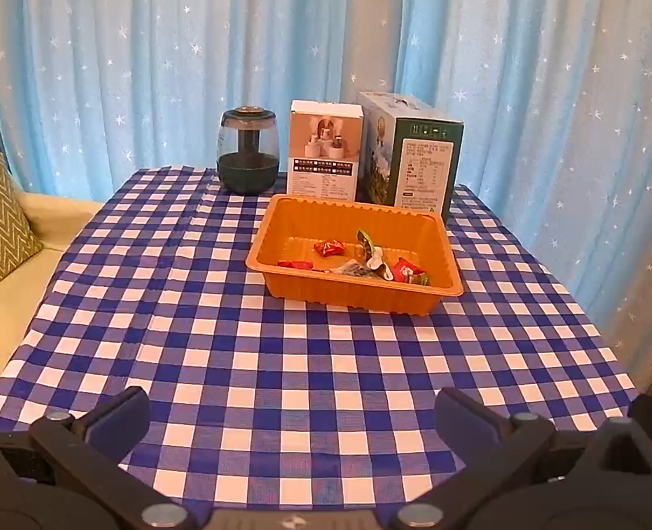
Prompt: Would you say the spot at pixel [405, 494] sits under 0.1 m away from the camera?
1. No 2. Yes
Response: 1

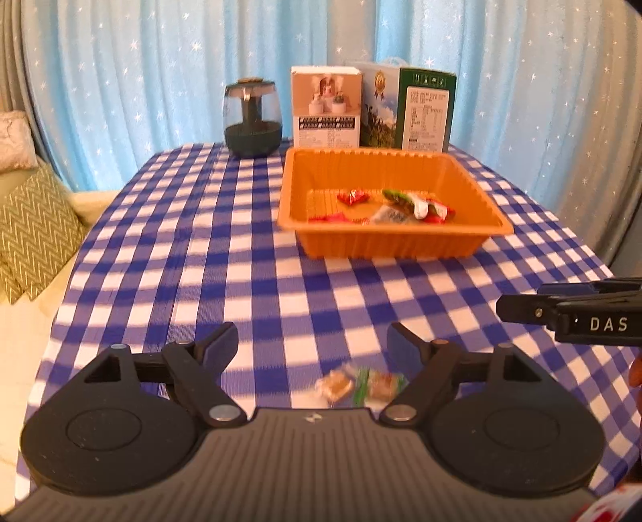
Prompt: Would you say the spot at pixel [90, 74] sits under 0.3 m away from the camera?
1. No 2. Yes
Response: 1

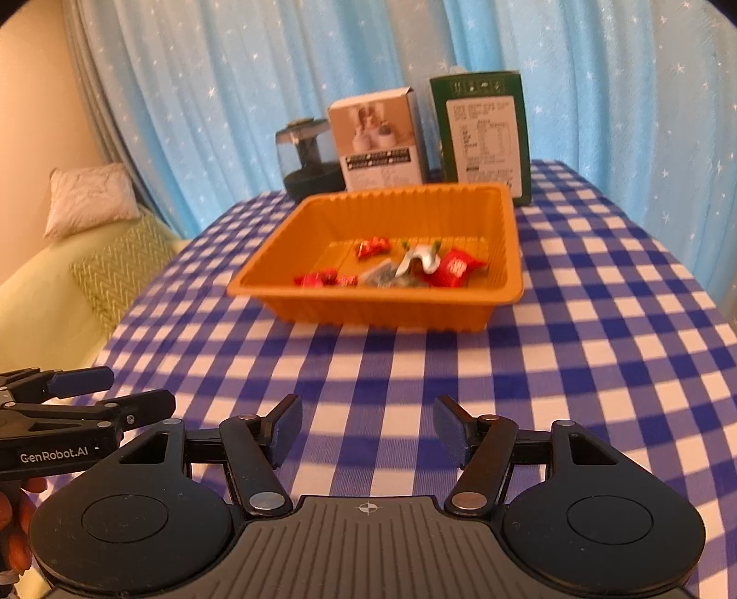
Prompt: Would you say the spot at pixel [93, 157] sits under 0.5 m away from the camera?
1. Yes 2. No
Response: 2

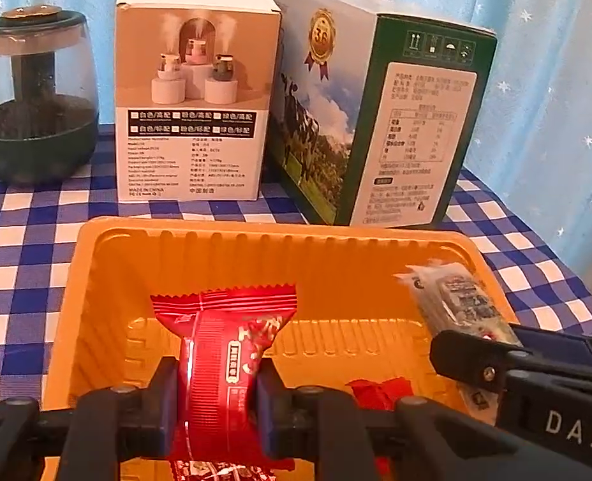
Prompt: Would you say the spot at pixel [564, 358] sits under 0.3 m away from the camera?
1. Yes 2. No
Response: 1

